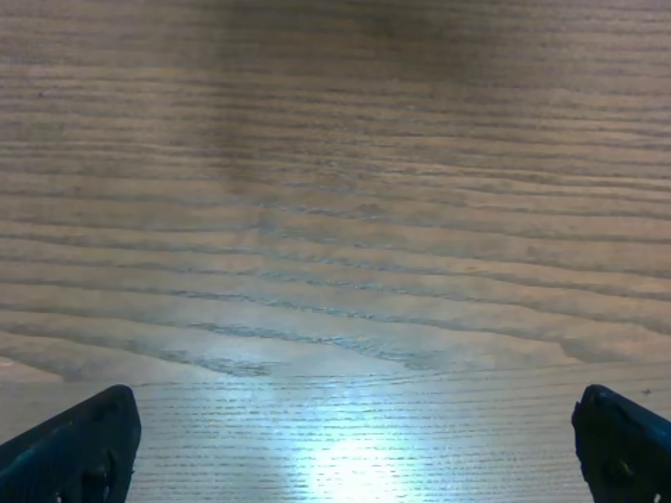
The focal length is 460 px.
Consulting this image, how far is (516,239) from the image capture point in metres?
0.215

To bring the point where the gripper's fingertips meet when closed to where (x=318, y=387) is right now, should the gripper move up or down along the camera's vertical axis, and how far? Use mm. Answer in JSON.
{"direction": "down", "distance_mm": 32}

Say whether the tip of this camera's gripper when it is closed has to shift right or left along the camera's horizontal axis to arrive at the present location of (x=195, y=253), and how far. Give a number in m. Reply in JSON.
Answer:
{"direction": "left", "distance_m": 0.067}

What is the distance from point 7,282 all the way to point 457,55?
22.7 cm

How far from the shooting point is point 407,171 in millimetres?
209

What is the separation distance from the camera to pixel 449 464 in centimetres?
22.9

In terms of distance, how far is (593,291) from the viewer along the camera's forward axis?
220 mm

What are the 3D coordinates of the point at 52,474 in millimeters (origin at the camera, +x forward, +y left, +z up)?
(75, 46, -37)

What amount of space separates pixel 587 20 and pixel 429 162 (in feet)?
0.323

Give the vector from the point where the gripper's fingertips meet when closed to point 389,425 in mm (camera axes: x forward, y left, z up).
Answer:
(129, -24, -53)

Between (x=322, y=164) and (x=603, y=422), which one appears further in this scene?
(x=322, y=164)

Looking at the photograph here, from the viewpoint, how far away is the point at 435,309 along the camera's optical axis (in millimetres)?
218

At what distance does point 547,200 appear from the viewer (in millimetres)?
213

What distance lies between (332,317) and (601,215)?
14.0 cm

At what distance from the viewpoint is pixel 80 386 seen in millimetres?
215

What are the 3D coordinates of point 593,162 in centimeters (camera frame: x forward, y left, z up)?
(21.2, -12.4, 4.3)

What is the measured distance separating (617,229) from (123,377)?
9.76 inches

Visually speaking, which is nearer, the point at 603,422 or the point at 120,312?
the point at 603,422

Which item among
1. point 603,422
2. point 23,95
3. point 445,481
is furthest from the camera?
point 445,481

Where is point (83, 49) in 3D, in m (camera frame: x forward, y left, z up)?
(0.196, 0.107, 0.086)

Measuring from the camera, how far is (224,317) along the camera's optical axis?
8.42 inches

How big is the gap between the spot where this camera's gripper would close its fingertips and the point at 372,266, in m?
0.123

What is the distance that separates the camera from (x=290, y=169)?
0.678 feet

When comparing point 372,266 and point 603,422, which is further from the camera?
point 372,266

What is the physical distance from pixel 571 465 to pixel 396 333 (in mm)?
121

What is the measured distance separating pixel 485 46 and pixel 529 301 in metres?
0.122

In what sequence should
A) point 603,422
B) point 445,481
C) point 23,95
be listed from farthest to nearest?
point 445,481 > point 23,95 > point 603,422
